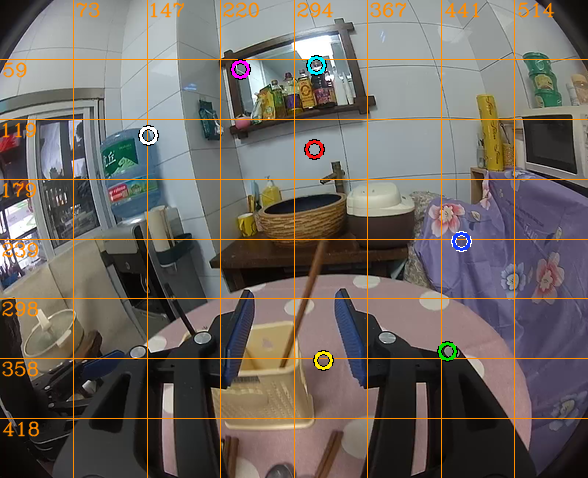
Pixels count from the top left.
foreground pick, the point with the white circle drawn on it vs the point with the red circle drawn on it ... the point with the white circle drawn on it
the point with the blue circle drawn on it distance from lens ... 57.8 cm
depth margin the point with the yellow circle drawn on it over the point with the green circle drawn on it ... 28.6 cm
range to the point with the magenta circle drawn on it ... 102.0 cm
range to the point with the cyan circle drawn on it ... 85.6 cm
